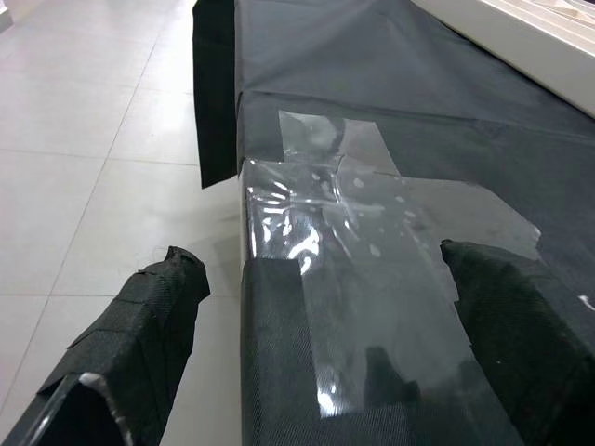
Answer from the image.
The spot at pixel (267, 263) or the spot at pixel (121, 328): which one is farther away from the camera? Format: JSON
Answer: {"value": "spot at pixel (267, 263)"}
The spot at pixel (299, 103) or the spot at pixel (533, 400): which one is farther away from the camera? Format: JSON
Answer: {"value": "spot at pixel (299, 103)"}
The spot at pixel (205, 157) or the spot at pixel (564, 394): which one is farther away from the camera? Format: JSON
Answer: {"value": "spot at pixel (205, 157)"}
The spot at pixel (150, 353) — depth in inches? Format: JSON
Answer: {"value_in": 2.7}
